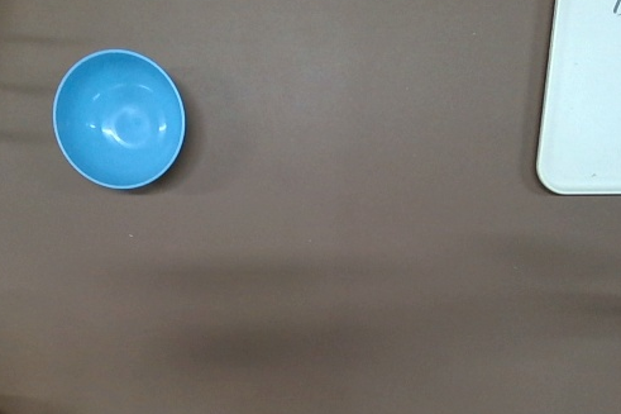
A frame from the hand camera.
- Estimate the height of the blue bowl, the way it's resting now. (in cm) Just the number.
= 4.5
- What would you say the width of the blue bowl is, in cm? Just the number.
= 13.3
